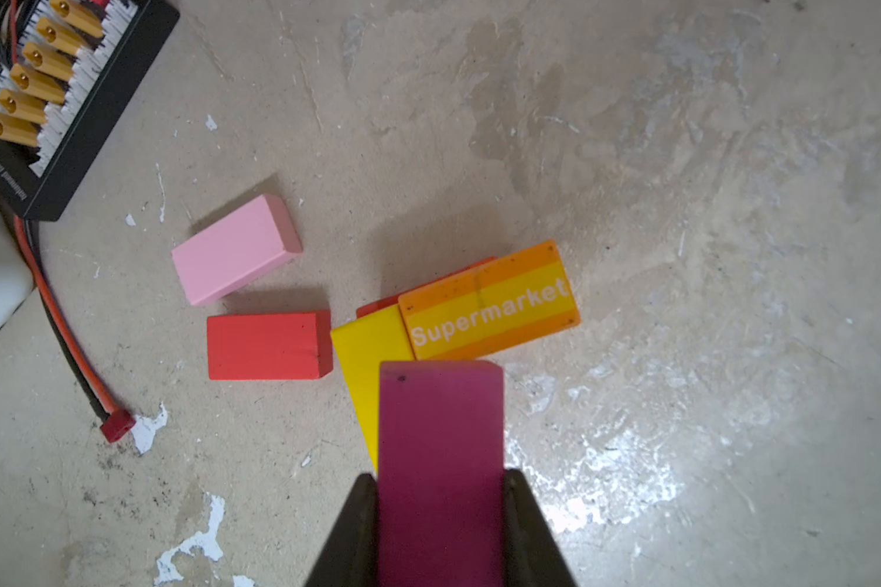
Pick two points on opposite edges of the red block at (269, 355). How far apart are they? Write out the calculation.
True size: about 2.9 cm
Edges: (268, 315), (271, 379)
Apparent size = sqrt((271 - 268)^2 + (379 - 315)^2) = 64 px
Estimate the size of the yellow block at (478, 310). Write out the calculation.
True size: about 5.7 cm
Edges: (408, 334), (569, 281)
Apparent size = sqrt((569 - 408)^2 + (334 - 281)^2) = 169 px
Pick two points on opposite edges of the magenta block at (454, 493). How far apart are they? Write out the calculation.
True size: about 2.5 cm
Edges: (378, 493), (501, 493)
Apparent size = 501 - 378 = 123 px
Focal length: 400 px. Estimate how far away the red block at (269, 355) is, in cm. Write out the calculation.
Depth = focal length * true size / apparent size = 400 * 2.9 / 64 = 18.1 cm
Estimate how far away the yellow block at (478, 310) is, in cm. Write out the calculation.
Depth = focal length * true size / apparent size = 400 * 5.7 / 169 = 13.5 cm
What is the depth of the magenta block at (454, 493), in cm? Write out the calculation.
Depth = focal length * true size / apparent size = 400 * 2.5 / 123 = 8.1 cm
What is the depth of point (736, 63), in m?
0.156
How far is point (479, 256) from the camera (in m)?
0.180
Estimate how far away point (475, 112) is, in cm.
17.9
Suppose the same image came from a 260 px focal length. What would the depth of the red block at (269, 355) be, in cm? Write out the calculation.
Depth = focal length * true size / apparent size = 260 * 2.9 / 64 = 11.8 cm
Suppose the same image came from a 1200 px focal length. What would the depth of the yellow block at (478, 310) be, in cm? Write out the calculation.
Depth = focal length * true size / apparent size = 1200 * 5.7 / 169 = 40.5 cm
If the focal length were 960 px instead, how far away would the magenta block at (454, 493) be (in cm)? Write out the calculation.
Depth = focal length * true size / apparent size = 960 * 2.5 / 123 = 19.5 cm
